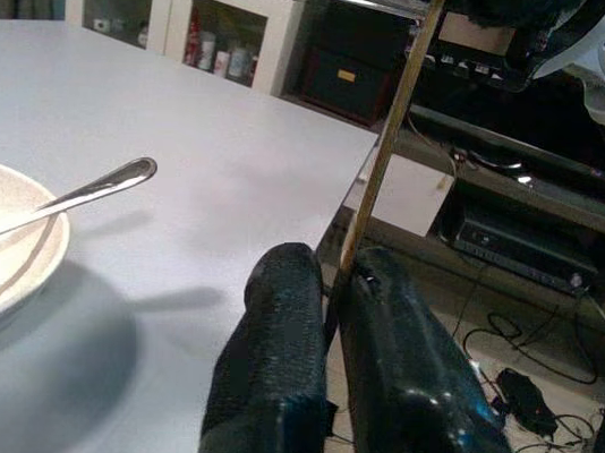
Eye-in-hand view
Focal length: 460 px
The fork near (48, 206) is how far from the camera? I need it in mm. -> 235 mm.
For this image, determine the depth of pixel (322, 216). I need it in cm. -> 46 cm.
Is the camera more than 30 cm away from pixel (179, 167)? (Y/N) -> Y.
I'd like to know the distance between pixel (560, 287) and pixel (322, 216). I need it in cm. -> 109 cm.
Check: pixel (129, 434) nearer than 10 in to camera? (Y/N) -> Y.
